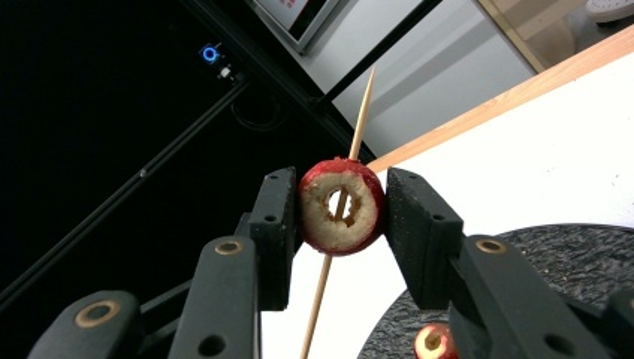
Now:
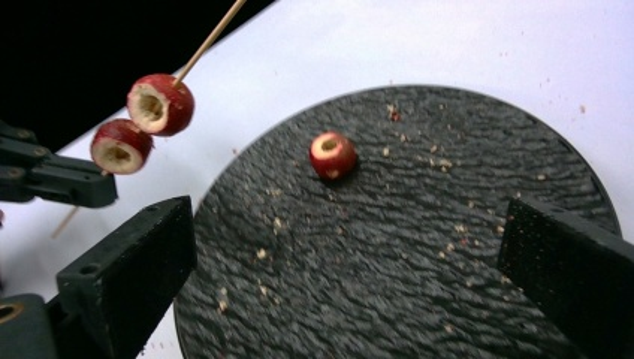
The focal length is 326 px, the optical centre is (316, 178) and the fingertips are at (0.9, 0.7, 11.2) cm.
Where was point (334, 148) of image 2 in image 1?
[439, 343]
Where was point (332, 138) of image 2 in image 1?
[432, 331]
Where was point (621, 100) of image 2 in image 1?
out of view
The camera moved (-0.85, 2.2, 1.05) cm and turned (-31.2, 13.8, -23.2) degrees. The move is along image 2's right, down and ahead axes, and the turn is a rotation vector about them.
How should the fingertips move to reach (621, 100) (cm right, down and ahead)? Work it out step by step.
Same point in image 1: out of view, so can't triangulate
Depth by eye ≈ 18.2 cm
Right of the camera ≈ 17.2 cm
Down from the camera ≈ -4.4 cm
From the fingertips = (right, down, depth) - fingertips = (17.2, -4.4, 18.2) - (0.9, 0.7, 11.2) = (16.3, -5.1, 7.0) cm
Between the fingers? no
